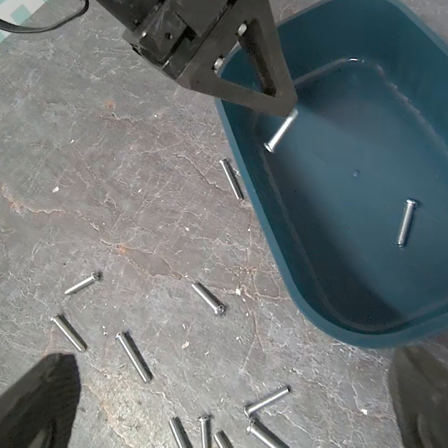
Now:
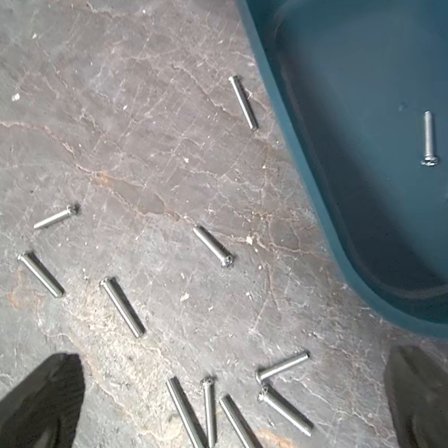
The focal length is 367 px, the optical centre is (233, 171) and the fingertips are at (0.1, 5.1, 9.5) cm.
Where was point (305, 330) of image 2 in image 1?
[286, 367]
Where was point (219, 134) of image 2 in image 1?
[213, 206]
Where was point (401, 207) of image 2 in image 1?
[360, 254]
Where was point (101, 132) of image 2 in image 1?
[120, 212]
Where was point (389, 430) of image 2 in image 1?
out of view
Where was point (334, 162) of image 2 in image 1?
[303, 220]
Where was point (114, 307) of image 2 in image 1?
[127, 357]
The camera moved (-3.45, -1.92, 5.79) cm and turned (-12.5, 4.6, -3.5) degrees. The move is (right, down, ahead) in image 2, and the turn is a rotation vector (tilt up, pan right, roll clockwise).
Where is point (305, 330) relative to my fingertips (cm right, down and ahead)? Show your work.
Same point in image 1: (286, 367)
Lens distortion: small
Corrected for the turn = (286, 367) rotated by (12.5, -4.6, 3.5) degrees = (244, 274)
Shift in x = 244 - 305 = -61 px
Pixels from centre = 244 - 233 = 11 px
Depth = (focal length * move right - pixels from centre * move ahead) / shift = (367 * (-3.45) - 11 * 5.79) / (-61) = (-1266.15 - 63.69) / (-61) = -1329.84 / (-61) = 21.8 cm
Right of the camera: about 4.2 cm
Down from the camera: about 8.8 cm
From the fingertips = (right, down, depth) - fingertips = (4.2, 8.8, 21.8) - (0.1, 5.1, 9.5) = (4.1, 3.7, 12.3) cm
Would closing now pinch that exact spot? no
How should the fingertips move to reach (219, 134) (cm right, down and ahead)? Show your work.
Same point in image 1: (213, 206)
Lens distortion: small
Corrected for the turn = (213, 206) rotated by (12.5, -4.6, 3.5) degrees = (183, 123)
Shift in x = 183 - 219 = -36 px
Pixels from centre = 183 - 233 = -50 px
Depth = (focal length * move right - pixels from centre * move ahead) / shift = (367 * (-3.45) - (-50) * 5.79) / (-36) = (-1266.15 - (-289.5)) / (-36) = -976.65 / (-36) = 27.1 cm
Right of the camera: about -1.1 cm
Down from the camera: about -2.6 cm
From the fingertips = (right, down, depth) - fingertips = (-1.1, -2.6, 27.1) - (0.1, 5.1, 9.5) = (-1.2, -7.7, 17.6) cm
Would closing now pinch that exact spot? no
